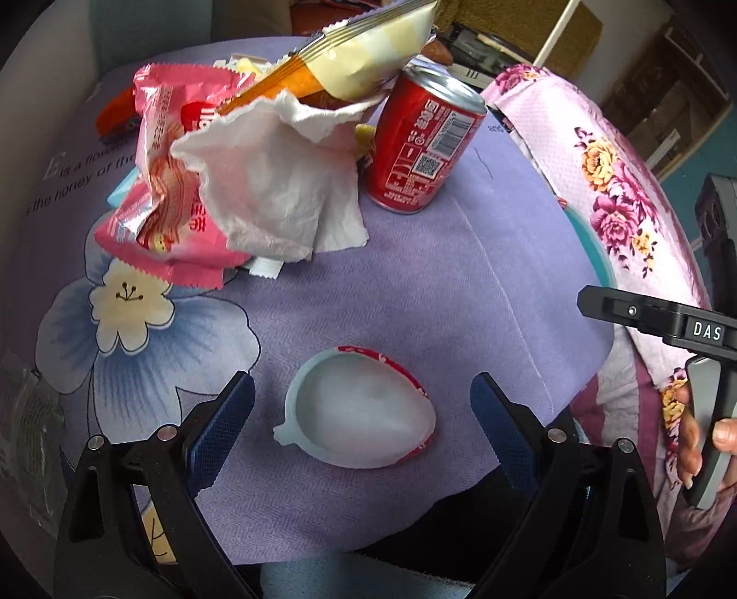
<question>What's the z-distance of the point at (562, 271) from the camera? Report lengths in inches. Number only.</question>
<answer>9.2</answer>
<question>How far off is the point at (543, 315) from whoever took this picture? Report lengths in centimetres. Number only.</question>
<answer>20.2</answer>
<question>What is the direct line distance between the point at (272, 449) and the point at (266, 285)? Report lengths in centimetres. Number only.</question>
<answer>8.8</answer>
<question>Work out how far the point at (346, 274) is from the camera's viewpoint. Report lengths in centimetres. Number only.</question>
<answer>16.9</answer>
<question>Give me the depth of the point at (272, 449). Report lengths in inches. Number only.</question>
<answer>4.8</answer>
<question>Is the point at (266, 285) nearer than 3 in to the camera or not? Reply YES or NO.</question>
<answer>NO</answer>
